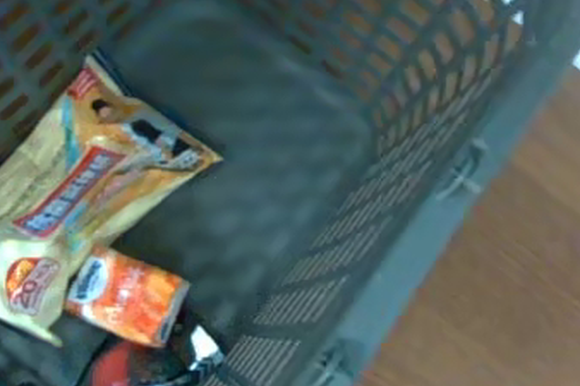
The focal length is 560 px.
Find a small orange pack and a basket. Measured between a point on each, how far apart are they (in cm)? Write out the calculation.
Small orange pack: pixel (129, 299), depth ~ 37.3 cm
Basket: pixel (498, 162), depth ~ 23.4 cm
Offset across the image ~ 21.9 cm
Depth offset = 37.3 - 23.4 = 13.9 cm
Distance = sqrt(offset across the image**2 + depth offset**2) = sqrt(21.9**2 + 13.9**2) = 25.9 cm
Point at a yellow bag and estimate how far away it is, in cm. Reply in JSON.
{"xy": [54, 213], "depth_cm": 37.8}
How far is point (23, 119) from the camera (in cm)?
40.7
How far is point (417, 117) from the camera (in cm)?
40.6
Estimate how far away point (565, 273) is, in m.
0.546
